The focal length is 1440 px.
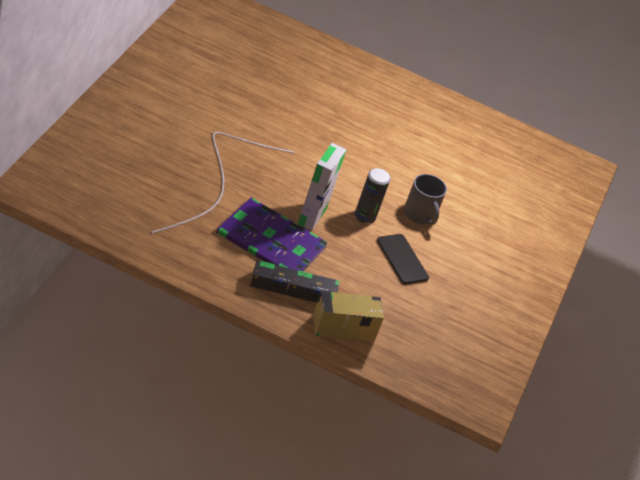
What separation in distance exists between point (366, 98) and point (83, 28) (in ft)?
2.628

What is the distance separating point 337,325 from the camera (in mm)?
3042

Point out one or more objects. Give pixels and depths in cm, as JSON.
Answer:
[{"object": "book", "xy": [271, 236], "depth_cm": 322.6}, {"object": "box", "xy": [291, 281], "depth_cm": 310.6}]

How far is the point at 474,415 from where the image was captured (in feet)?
9.868

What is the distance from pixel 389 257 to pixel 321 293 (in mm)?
287

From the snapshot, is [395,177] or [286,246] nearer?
[286,246]

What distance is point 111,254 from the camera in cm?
308.8

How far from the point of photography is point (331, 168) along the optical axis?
317.0 cm

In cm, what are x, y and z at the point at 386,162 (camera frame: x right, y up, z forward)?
(16.3, 19.0, 353.3)

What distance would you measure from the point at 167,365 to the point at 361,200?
2.477ft

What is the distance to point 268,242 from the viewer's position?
3210mm

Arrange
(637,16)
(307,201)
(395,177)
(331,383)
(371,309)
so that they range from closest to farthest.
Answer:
(371,309) < (307,201) < (395,177) < (331,383) < (637,16)

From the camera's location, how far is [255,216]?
10.698 ft

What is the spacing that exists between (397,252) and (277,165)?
14.56 inches

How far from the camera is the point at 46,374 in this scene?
3601 mm

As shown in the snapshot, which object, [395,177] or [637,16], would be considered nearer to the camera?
[395,177]

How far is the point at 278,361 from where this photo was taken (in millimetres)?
3817

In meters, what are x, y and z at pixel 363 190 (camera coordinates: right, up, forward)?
(0.100, 0.114, 3.304)
